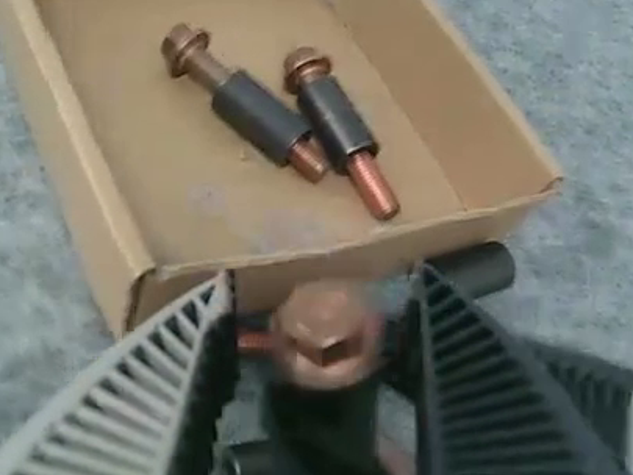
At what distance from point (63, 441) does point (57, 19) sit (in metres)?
0.20

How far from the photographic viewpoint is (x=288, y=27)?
0.28m

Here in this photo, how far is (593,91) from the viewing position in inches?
13.27

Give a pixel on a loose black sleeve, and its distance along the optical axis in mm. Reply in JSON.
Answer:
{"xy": [475, 271], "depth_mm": 222}

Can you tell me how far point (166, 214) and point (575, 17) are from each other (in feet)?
0.87

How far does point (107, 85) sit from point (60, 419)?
168 mm

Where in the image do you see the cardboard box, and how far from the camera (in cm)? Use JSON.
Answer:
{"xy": [58, 128], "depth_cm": 18.1}

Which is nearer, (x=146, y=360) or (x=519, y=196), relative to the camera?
(x=146, y=360)

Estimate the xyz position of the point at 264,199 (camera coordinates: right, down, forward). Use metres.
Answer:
(-0.017, -0.013, 0.231)

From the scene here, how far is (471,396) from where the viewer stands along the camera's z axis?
0.322 ft

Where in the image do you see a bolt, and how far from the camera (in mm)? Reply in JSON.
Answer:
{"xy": [325, 341], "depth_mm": 122}

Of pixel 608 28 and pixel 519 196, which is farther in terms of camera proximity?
pixel 608 28

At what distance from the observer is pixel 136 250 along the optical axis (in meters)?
0.16

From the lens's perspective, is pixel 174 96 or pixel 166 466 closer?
pixel 166 466

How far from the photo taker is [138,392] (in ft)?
0.32

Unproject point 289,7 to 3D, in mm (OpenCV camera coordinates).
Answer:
(-11, -96, 290)

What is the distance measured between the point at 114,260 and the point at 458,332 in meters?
0.09

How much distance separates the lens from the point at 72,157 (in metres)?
0.17

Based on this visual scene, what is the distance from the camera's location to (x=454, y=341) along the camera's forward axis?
0.359 ft

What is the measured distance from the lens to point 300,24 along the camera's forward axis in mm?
287
